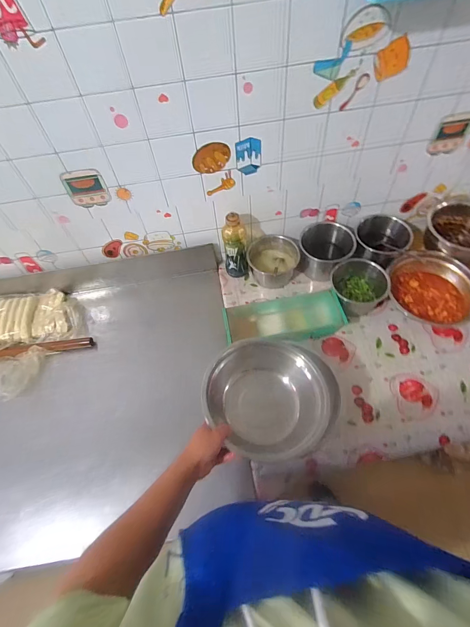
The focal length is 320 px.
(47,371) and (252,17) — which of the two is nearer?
(252,17)

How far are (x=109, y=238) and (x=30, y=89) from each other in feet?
1.25

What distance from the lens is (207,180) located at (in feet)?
2.64

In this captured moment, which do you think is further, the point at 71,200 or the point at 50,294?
the point at 50,294

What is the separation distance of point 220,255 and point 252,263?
0.11m

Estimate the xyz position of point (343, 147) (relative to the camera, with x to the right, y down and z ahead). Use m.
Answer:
(0.261, -0.402, 0.782)

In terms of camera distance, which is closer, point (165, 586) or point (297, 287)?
point (165, 586)

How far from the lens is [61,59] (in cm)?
56.4

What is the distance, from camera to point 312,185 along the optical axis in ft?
2.83

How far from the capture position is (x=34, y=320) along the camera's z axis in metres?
0.97

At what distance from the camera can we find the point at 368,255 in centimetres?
96.7

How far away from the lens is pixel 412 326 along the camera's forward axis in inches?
34.91

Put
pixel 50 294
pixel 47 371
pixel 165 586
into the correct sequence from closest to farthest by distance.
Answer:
pixel 165 586
pixel 47 371
pixel 50 294

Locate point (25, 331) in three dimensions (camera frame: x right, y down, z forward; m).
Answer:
(-0.626, 0.055, 0.966)

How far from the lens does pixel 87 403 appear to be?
0.81 meters

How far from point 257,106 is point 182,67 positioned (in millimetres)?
166

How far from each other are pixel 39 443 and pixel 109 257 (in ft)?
1.77

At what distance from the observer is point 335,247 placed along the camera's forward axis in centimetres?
101.9

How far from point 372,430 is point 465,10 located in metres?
0.85

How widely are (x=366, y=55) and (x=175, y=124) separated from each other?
396mm

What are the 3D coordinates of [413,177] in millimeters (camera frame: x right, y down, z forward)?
(495, -378, 901)

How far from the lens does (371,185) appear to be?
89.3 cm

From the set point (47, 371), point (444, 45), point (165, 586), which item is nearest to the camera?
point (165, 586)
